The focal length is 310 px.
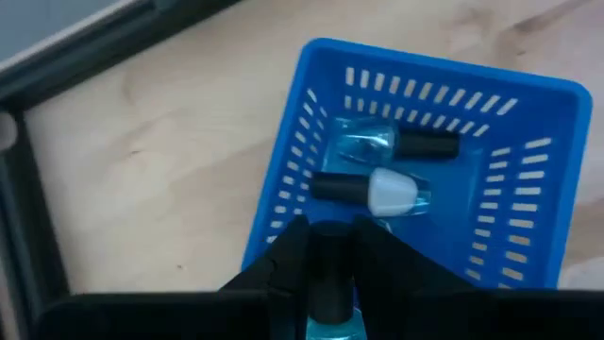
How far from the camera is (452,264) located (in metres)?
0.16

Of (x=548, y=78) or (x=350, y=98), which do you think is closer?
(x=548, y=78)

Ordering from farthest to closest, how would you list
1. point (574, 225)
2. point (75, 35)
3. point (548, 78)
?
1. point (75, 35)
2. point (574, 225)
3. point (548, 78)

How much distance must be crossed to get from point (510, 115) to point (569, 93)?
2.5 cm

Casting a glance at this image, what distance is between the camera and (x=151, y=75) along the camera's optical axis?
8.17 inches

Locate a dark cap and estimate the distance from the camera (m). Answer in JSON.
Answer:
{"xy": [328, 260], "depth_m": 0.092}

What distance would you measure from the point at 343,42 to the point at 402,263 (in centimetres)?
9.8

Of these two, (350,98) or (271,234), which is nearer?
(271,234)

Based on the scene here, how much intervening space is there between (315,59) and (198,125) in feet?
0.32

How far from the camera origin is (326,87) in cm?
15.6

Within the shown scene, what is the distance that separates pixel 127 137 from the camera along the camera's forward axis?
205 millimetres

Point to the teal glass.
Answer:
(328,329)

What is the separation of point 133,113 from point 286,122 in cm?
13.2

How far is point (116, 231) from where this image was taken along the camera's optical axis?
19.7 cm

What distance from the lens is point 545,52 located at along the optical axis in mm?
173

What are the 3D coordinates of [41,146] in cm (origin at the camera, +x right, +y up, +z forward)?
(-18.5, 1.8, 21.3)

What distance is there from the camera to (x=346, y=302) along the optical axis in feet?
0.31

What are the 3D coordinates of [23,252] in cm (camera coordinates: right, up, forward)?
(-17.7, -5.0, 19.1)

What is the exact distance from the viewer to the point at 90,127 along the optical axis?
20.9cm
